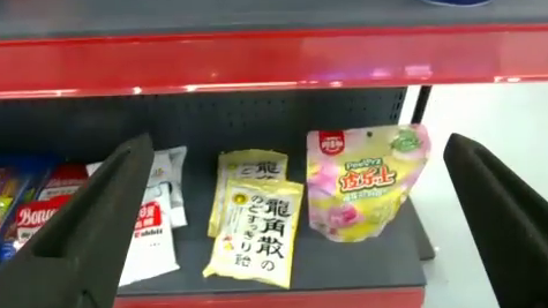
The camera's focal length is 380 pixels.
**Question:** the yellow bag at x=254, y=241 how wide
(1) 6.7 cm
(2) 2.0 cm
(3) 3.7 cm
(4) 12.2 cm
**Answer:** 4

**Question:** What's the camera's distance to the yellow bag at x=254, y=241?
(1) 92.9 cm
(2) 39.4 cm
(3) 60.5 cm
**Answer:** 3

